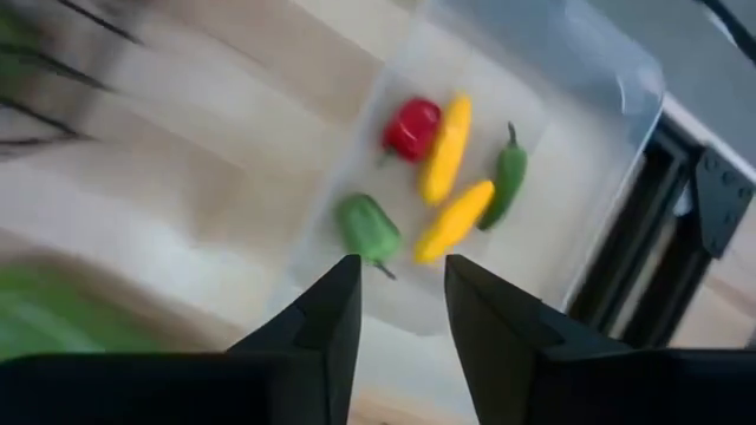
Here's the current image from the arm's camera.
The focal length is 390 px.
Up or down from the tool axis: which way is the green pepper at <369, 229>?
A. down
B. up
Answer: A. down
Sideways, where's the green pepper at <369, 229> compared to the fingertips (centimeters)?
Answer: Left by 1.4 cm
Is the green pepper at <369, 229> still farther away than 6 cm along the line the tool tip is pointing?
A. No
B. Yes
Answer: B. Yes
